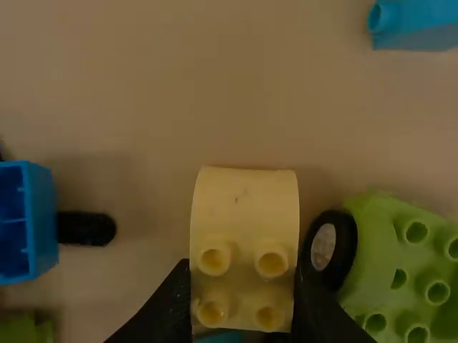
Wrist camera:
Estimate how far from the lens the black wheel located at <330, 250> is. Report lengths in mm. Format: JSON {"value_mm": 89}
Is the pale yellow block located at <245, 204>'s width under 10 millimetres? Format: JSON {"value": false}
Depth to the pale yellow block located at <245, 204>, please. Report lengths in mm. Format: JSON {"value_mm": 83}
